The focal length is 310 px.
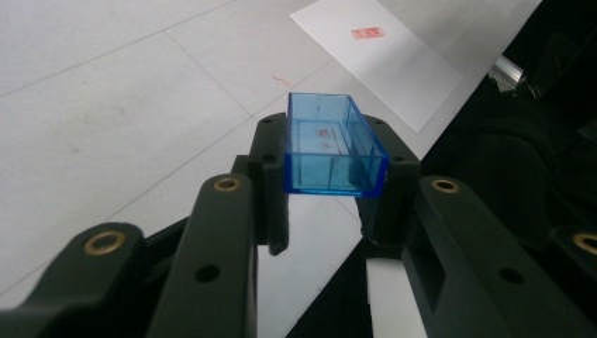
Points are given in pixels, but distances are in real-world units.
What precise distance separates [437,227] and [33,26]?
25.1cm

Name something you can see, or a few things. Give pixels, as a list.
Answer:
- blue cap [332, 144]

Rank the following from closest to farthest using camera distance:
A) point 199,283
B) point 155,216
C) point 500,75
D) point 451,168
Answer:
point 199,283 → point 155,216 → point 451,168 → point 500,75

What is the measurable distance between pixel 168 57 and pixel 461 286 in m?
0.22

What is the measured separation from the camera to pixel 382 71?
0.27 m

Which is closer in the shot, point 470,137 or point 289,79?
point 289,79

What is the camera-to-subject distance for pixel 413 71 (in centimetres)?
27.8

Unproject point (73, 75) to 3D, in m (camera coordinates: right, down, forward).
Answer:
(-0.135, -0.056, 0.182)

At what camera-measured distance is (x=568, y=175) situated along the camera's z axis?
268mm

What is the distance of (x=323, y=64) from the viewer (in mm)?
249

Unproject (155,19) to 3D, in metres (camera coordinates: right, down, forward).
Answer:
(-0.102, -0.108, 0.219)

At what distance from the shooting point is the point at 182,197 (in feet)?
0.56

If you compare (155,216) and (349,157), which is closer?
(349,157)

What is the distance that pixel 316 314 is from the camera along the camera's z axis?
171mm

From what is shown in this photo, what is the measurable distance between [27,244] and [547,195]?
1.125ft

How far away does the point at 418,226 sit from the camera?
3.22 inches

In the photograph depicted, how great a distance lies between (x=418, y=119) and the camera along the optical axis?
0.26 meters

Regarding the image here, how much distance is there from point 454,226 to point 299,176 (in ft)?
0.13
